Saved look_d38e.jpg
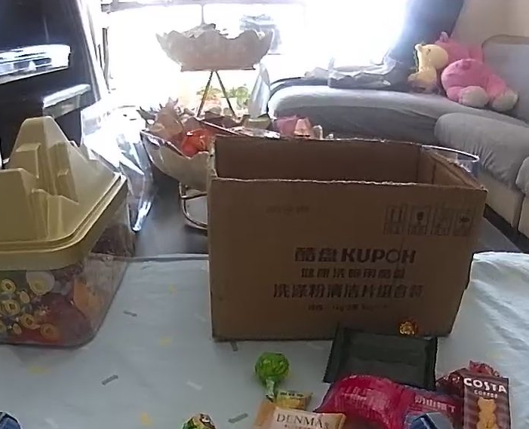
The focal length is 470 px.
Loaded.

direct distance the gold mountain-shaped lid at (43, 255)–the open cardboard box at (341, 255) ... 9.3 in
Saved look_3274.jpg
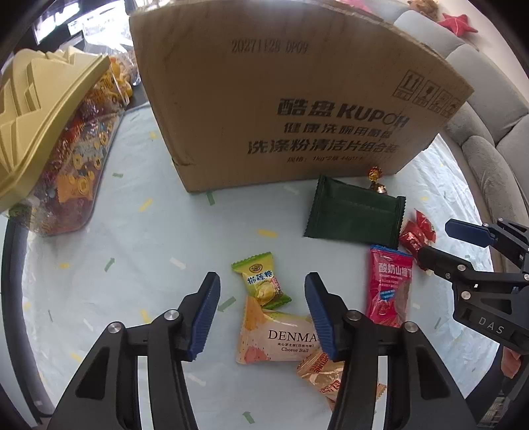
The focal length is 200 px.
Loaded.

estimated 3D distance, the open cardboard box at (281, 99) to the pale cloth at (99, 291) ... 7.8 in
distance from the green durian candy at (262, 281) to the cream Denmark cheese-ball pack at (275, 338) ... 1.6 in
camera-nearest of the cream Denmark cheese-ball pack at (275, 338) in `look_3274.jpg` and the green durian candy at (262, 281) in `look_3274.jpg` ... The cream Denmark cheese-ball pack
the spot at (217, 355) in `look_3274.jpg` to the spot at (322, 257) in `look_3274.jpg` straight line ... 4.4 in
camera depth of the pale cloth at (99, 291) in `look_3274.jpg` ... 5.1 in
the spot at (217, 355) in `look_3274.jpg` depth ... 4.9 in
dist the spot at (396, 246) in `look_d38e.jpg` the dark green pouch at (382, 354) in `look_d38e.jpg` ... 3.5 in
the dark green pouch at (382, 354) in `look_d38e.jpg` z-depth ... 14.0 in
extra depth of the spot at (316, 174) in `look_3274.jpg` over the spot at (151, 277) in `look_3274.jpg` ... 1.3 in
